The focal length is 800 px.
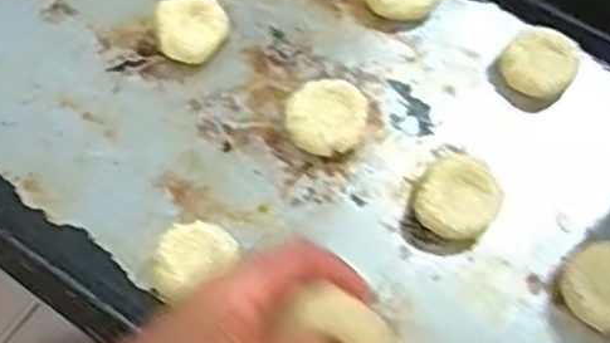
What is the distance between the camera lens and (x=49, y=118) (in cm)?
54.8

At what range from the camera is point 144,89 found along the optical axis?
56.6 centimetres

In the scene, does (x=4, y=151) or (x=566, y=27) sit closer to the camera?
(x=4, y=151)

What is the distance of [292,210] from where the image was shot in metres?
0.530

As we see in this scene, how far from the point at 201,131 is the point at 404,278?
169 mm

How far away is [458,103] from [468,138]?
0.095 ft

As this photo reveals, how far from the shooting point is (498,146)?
22.81 inches

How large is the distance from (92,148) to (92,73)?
6.3 centimetres

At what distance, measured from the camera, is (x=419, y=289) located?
520 millimetres

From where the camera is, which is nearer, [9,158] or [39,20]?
[9,158]

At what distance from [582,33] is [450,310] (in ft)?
0.832

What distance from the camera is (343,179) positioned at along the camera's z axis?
54.5 cm

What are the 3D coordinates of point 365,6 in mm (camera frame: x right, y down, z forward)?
(46, -128, 620)

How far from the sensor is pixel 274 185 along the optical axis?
0.537 m

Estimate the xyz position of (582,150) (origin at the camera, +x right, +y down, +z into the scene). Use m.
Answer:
(0.196, -0.016, 0.592)

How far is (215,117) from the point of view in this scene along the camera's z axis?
55.9cm

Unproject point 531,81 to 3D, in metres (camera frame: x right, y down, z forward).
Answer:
(0.160, -0.065, 0.586)

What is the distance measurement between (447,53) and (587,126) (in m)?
0.112

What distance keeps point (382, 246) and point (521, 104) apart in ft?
0.518

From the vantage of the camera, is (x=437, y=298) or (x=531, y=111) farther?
(x=531, y=111)

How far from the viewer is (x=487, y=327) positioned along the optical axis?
0.516 meters
